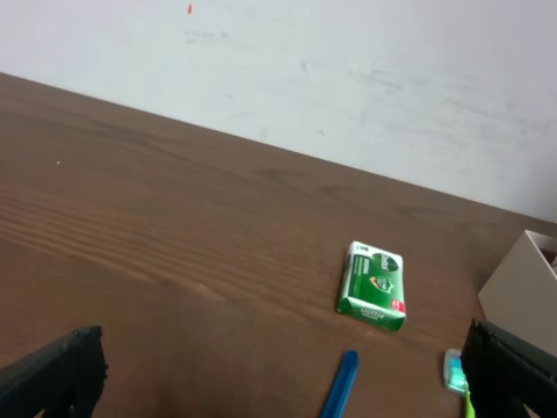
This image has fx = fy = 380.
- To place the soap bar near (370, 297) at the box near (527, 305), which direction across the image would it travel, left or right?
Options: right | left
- right
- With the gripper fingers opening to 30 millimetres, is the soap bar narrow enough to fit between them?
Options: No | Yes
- No
